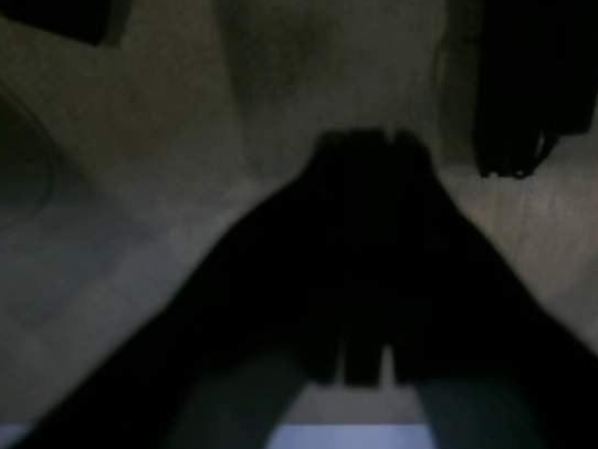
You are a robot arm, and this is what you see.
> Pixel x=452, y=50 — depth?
65.8 centimetres
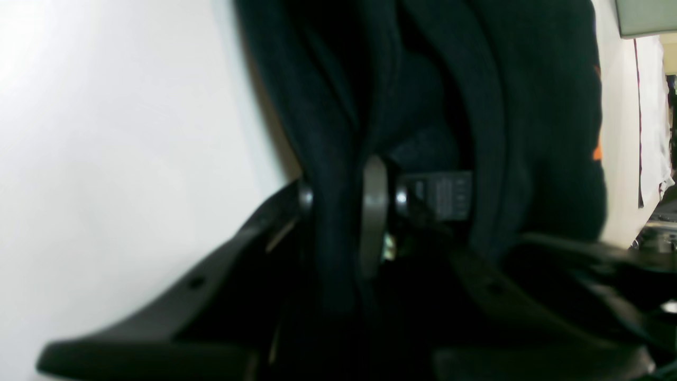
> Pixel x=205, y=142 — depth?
11.0 centimetres
